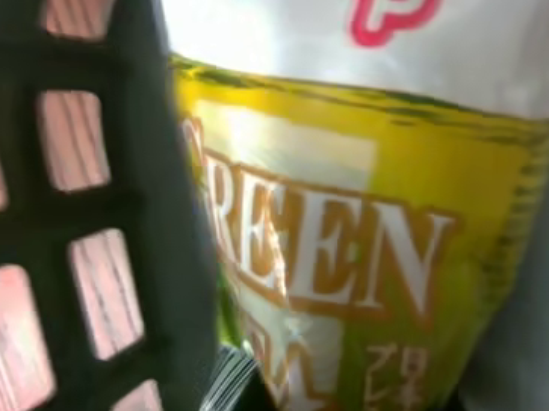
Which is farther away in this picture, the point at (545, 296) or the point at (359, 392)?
point at (545, 296)

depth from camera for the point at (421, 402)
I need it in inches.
2.5

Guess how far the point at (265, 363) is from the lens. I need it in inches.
2.6

